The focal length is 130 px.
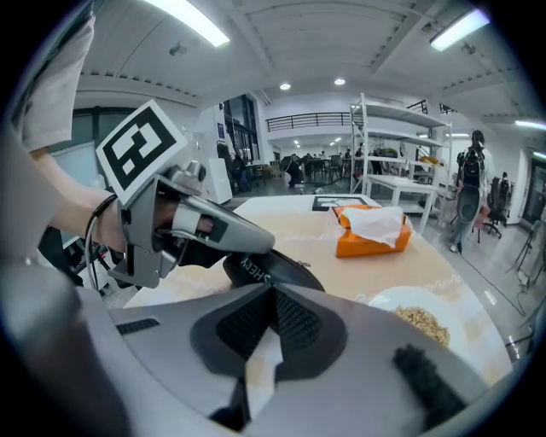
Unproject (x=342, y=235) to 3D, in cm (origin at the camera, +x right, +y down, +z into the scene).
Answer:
(11.1, 2.8, 20.0)

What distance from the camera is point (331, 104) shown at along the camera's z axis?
3.409 meters

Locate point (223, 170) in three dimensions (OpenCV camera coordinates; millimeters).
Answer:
(-1196, -1084, 2669)

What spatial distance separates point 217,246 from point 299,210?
38.0cm

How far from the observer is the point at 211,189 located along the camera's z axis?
2389 millimetres

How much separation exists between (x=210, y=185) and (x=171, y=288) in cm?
257.3

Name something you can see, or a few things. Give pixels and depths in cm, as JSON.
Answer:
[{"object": "black case", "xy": [286, 272], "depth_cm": 13.2}]

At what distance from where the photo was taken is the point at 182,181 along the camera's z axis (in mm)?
87

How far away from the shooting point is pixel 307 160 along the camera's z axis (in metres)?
3.673

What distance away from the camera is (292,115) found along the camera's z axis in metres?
3.902

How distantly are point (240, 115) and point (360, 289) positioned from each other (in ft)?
18.105

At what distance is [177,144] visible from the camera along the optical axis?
0.211ft

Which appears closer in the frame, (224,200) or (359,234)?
(359,234)

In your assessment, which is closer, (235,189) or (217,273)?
(217,273)

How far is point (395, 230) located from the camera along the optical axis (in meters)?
0.177

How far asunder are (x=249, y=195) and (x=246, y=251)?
3243mm

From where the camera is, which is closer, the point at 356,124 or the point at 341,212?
the point at 341,212

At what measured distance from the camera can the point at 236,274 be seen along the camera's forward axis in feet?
0.457
